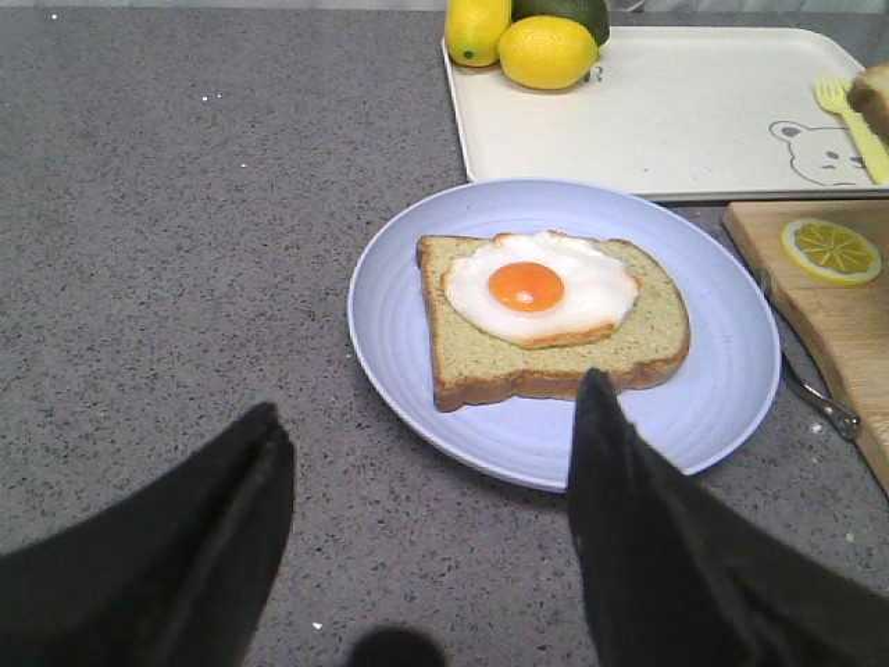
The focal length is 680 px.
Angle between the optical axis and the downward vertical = 43 degrees
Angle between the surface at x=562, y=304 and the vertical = 81 degrees
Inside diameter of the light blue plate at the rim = 21.7 cm
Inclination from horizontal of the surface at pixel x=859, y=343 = 1 degree
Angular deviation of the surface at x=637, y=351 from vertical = 88 degrees
